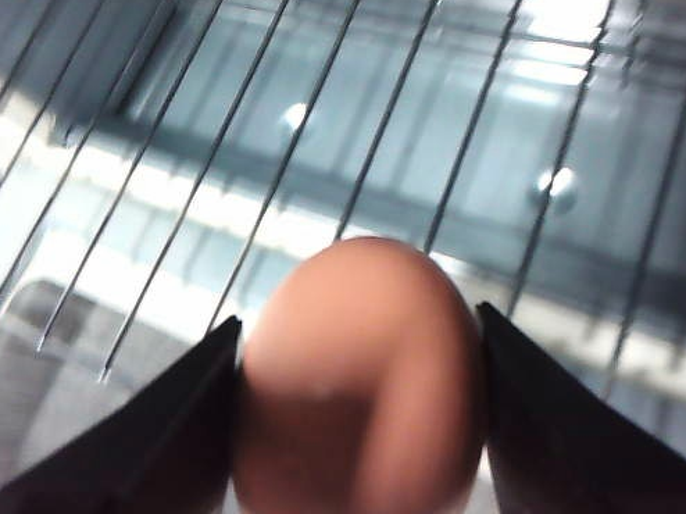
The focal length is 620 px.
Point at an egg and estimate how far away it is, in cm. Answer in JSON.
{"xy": [361, 423], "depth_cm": 8.6}
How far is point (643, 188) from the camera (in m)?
0.196
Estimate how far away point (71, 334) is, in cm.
25.2
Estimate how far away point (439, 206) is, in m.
0.209
